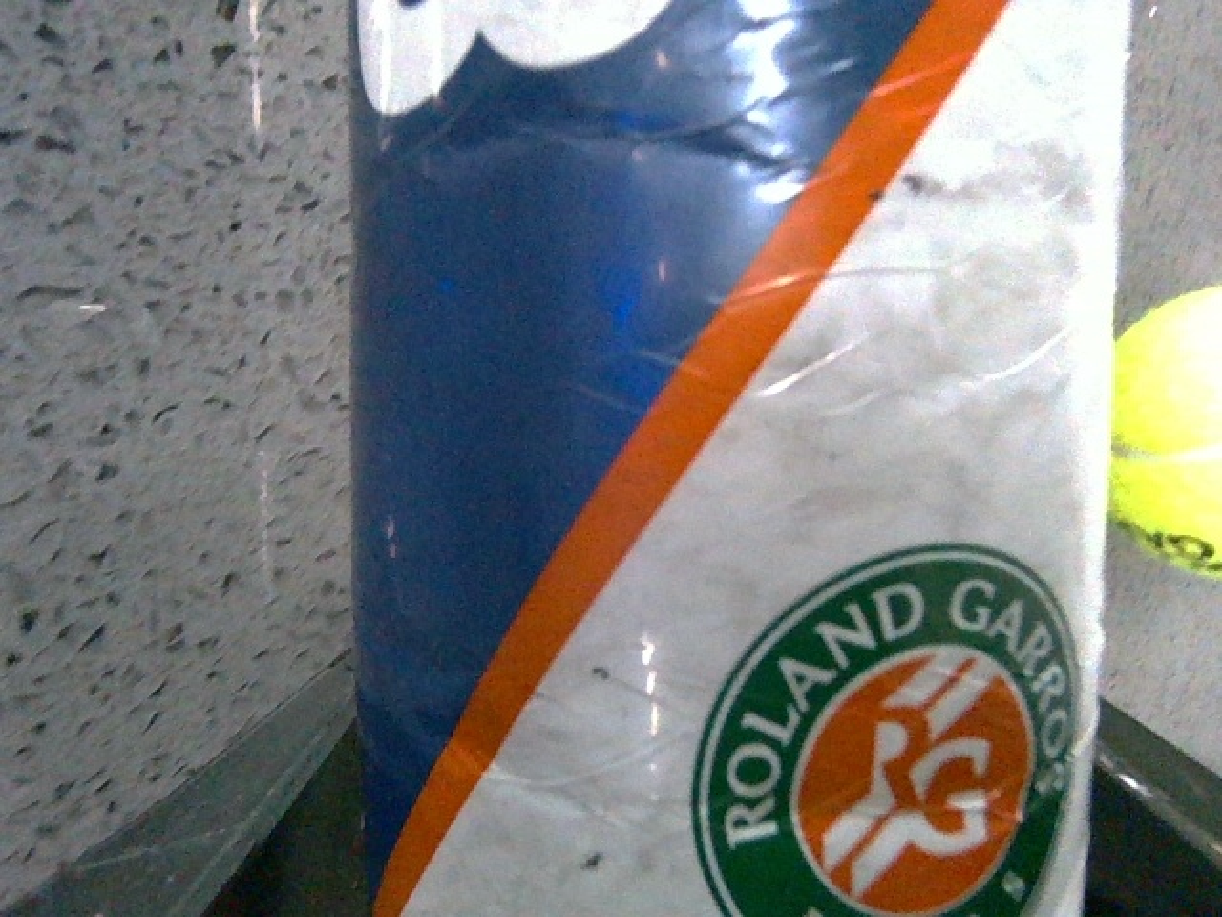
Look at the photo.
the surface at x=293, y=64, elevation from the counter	0.0 cm
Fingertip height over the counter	2.7 cm
